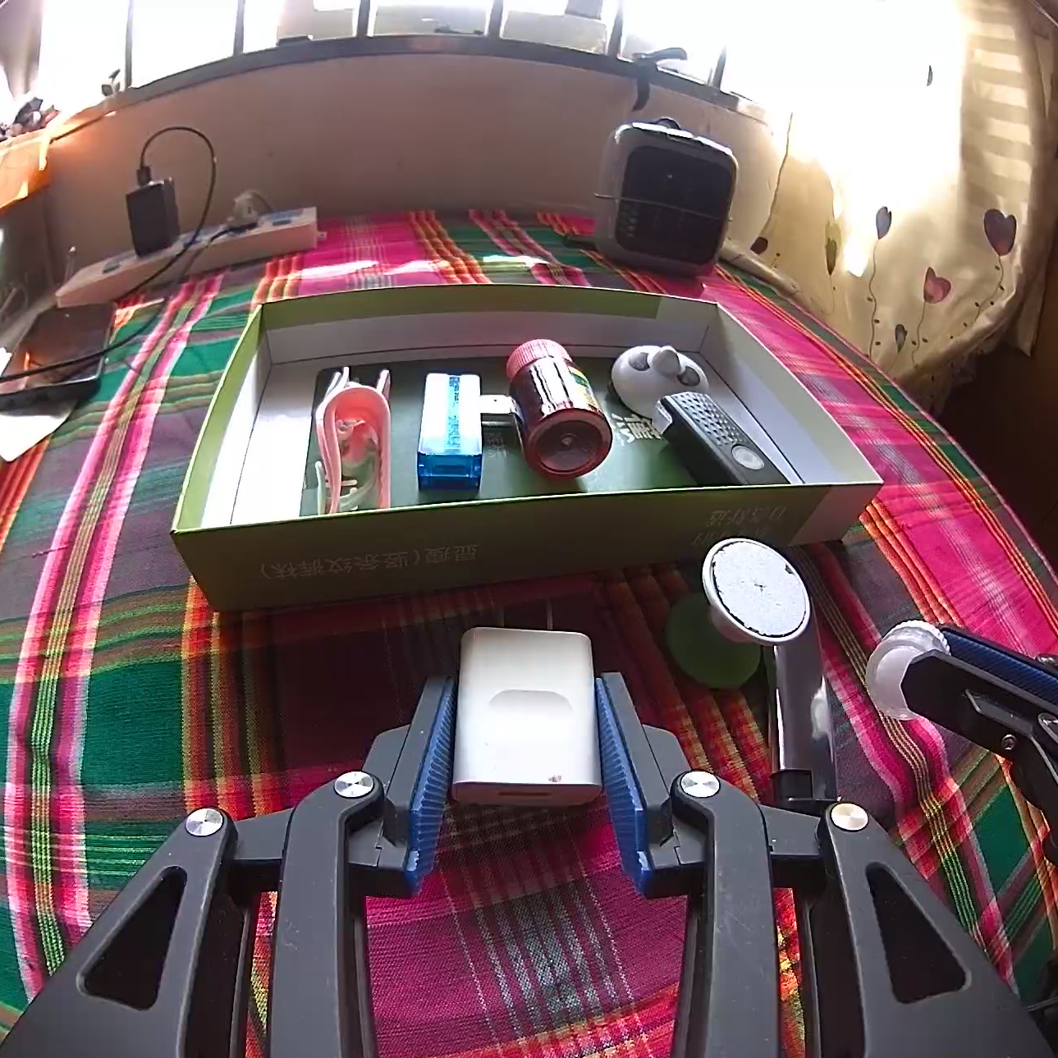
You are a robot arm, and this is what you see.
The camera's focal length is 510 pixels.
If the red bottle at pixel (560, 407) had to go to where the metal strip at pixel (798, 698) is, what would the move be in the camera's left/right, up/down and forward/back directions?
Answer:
Right by 6.8 cm, then down by 9.0 cm, then back by 3.3 cm.
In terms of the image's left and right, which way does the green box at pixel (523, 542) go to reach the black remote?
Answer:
Right.
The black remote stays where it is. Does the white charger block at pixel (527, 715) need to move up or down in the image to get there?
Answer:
Up.
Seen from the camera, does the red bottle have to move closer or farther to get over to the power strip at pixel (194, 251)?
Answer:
Farther.
